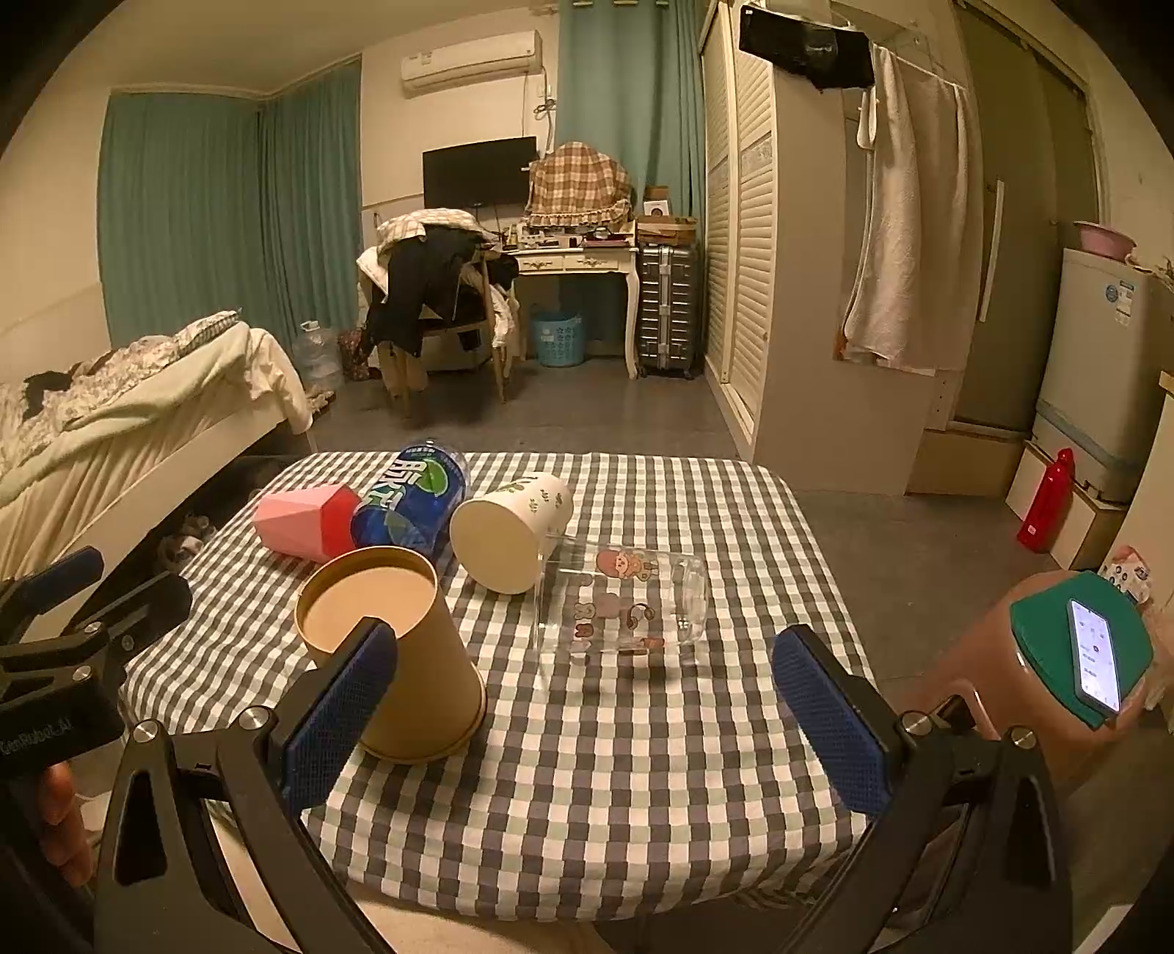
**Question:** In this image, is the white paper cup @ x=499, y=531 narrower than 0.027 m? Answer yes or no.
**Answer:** No

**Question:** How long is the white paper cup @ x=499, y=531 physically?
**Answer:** Taking its longest dimension, the white paper cup @ x=499, y=531 measures about 0.088 m.

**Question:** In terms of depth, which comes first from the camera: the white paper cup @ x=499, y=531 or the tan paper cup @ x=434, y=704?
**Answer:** Between the white paper cup @ x=499, y=531 and the tan paper cup @ x=434, y=704, the lens is nearest to the tan paper cup.

